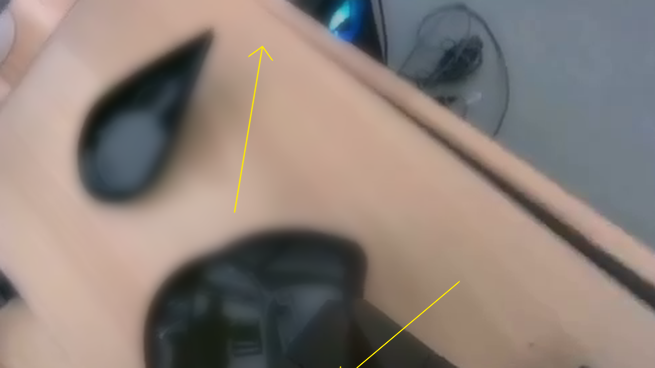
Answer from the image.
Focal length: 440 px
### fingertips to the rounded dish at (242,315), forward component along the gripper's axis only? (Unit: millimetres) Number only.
33

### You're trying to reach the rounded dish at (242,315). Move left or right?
left

